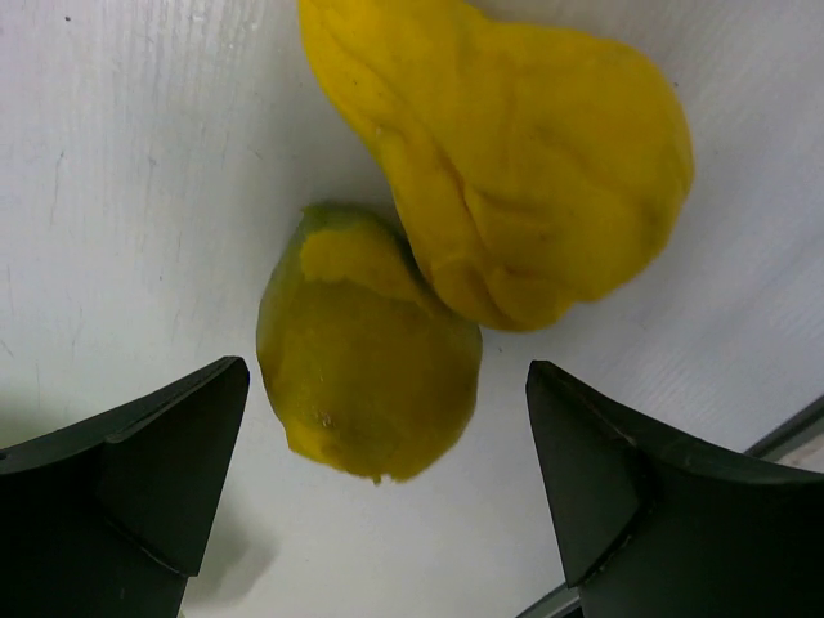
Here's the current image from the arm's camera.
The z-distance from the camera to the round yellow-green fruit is 5 in.
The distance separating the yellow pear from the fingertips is 3 in.
